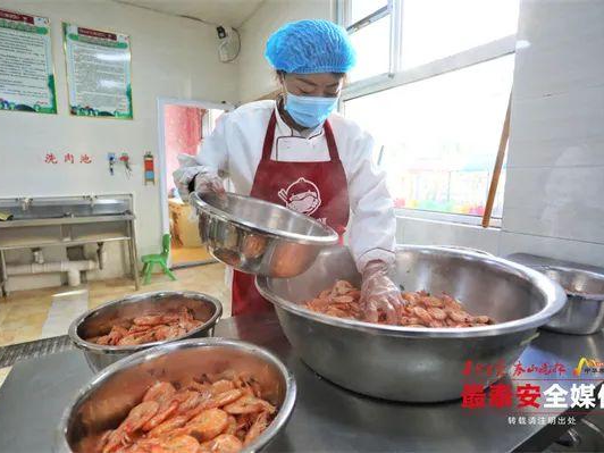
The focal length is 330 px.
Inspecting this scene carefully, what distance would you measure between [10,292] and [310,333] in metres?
4.87

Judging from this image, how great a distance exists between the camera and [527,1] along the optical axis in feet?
5.68

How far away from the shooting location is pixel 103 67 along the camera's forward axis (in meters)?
4.26

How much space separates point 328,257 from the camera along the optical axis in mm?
1186

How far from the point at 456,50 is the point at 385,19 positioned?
2.87ft

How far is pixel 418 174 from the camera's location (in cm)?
279

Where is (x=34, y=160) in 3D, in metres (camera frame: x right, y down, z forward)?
(-3.15, -0.78, 4.01)

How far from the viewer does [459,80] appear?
2.39 meters

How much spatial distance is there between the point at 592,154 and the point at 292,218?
4.85ft

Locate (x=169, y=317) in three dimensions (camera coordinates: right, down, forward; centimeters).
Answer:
(-38, 26, 96)

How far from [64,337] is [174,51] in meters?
3.86

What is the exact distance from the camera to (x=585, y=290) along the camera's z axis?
3.96 ft

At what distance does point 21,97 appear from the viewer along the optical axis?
3872 millimetres

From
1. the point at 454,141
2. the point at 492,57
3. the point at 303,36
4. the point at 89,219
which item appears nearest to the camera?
the point at 303,36

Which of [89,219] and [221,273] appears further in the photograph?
[221,273]

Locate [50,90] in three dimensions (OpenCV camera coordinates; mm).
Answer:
(-2951, -1600, 3995)

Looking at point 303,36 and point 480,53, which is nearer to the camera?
point 303,36

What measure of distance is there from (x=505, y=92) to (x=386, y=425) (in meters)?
2.24

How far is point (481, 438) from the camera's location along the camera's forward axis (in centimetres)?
59

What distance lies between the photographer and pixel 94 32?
416 cm

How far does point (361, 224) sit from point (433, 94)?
191 centimetres

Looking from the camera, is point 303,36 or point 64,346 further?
point 64,346

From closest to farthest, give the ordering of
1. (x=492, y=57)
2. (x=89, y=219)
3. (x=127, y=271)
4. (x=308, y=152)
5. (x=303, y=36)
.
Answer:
(x=303, y=36) → (x=308, y=152) → (x=492, y=57) → (x=89, y=219) → (x=127, y=271)
